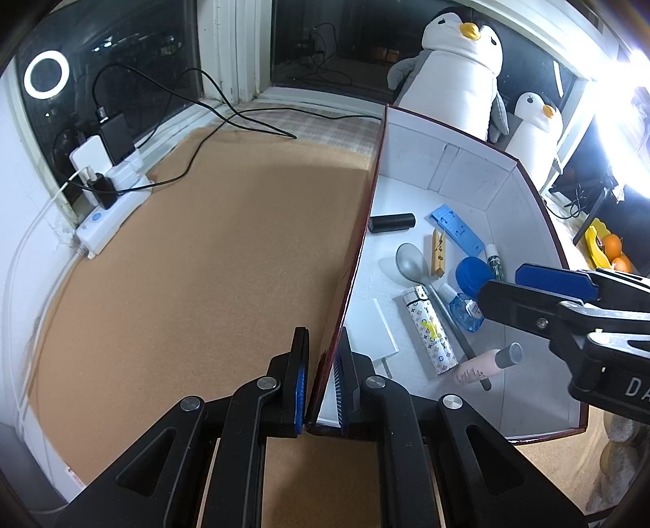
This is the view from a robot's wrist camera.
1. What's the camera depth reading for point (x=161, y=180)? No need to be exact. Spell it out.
twenty-eight centimetres
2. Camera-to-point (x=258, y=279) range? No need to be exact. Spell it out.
twenty-two centimetres
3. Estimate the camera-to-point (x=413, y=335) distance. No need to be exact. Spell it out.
twenty centimetres
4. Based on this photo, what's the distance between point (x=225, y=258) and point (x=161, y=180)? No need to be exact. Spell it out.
nineteen centimetres
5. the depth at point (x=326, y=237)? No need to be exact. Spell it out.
twenty-five centimetres
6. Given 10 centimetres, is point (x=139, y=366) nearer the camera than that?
no
